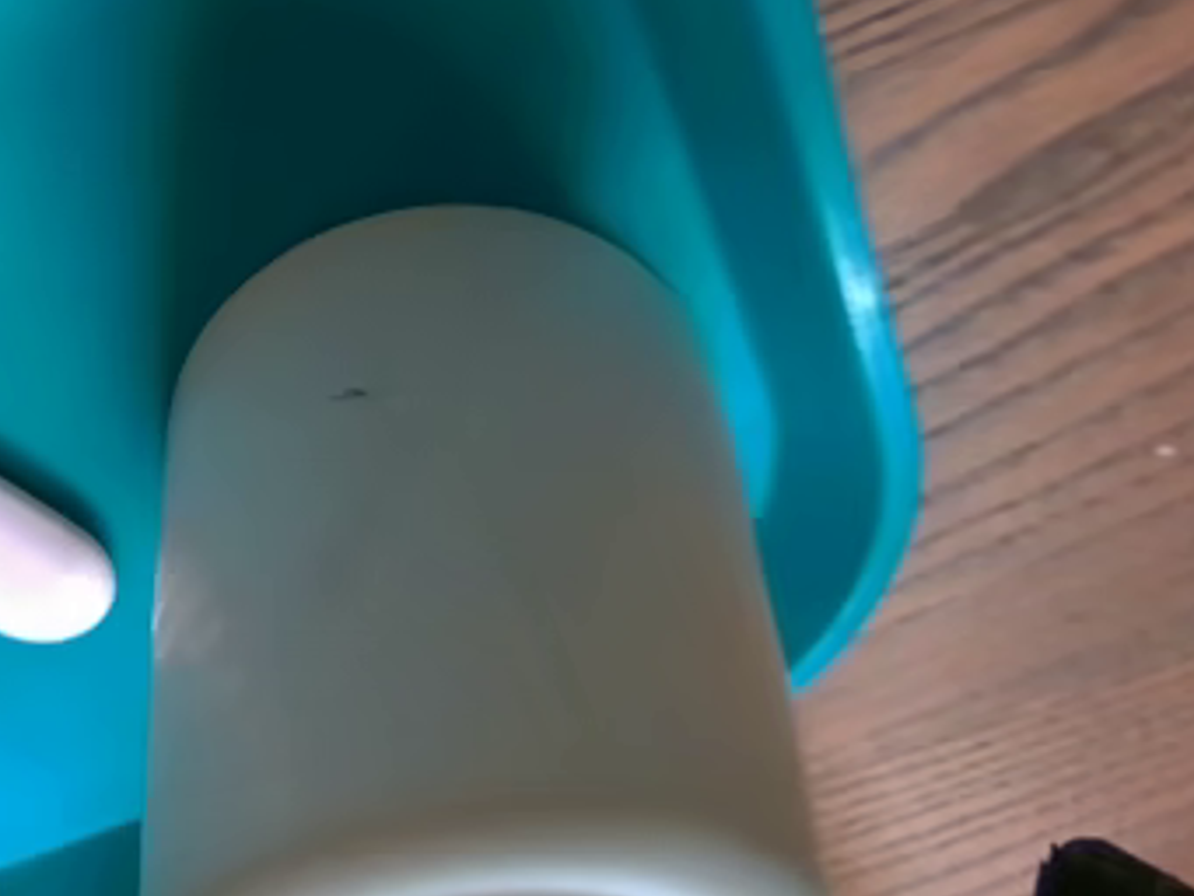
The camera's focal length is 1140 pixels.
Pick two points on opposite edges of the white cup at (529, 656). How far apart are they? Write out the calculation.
Real span: about 5.7 cm
Edges: (155, 656), (779, 656)
Apparent span = 779 - 155 = 624 px
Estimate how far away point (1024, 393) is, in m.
0.163
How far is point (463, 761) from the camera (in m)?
0.079
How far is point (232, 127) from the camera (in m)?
0.130
